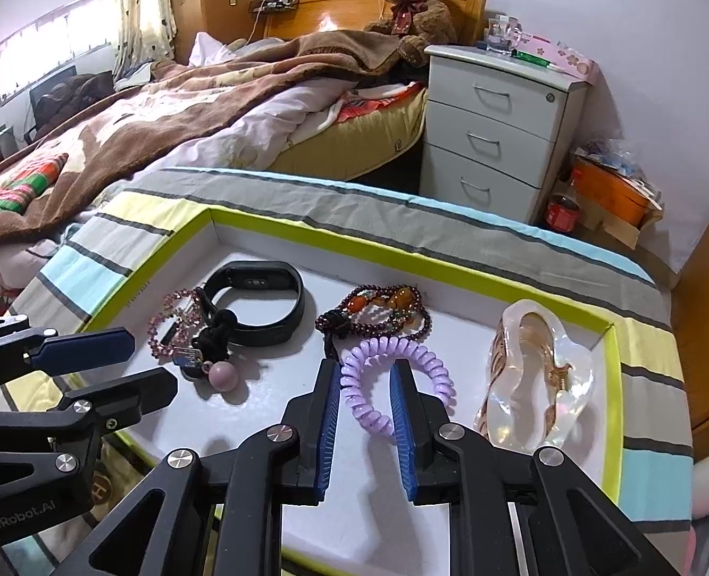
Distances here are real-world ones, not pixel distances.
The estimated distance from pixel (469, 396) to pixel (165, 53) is 285.6 centimetres.
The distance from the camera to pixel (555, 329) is 14.1 centimetres.
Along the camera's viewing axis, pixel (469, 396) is 15.1 centimetres out.
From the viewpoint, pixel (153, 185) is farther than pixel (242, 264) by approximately 12.9 centimetres.
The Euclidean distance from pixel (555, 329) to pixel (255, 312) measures 16.6 centimetres.
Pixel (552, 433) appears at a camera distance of 10.3 centimetres.
